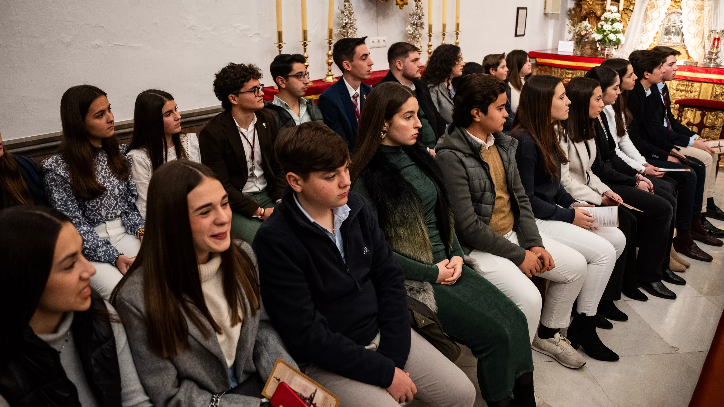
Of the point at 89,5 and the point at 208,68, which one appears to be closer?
the point at 89,5

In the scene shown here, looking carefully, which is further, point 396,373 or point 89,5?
point 89,5

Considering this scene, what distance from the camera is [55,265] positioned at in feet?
3.91

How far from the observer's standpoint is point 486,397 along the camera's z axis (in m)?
2.06

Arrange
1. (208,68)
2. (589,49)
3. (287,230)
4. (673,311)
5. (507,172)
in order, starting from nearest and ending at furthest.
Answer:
(287,230), (507,172), (673,311), (208,68), (589,49)

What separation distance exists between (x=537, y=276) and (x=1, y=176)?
103 inches

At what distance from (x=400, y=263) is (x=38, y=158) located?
2449 millimetres

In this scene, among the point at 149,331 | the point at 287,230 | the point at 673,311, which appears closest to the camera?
the point at 149,331

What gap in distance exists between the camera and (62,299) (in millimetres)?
1206

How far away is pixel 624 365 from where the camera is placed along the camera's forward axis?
2.65m

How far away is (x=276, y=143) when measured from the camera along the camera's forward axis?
178 cm

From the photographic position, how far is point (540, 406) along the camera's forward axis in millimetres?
2266

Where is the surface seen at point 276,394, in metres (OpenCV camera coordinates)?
(-0.25, 0.55, 1.48)

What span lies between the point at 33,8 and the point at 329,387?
291 centimetres

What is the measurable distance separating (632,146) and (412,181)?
2536mm

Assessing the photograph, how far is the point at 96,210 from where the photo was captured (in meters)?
2.49

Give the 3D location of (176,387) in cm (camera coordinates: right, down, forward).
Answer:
(-52, 52, 143)

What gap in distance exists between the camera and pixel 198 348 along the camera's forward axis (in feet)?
4.78

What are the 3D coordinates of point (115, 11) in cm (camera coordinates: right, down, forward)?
(-169, -131, 345)

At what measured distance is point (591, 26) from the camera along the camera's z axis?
821 centimetres

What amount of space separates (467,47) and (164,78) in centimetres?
439

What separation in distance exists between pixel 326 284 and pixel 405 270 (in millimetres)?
534
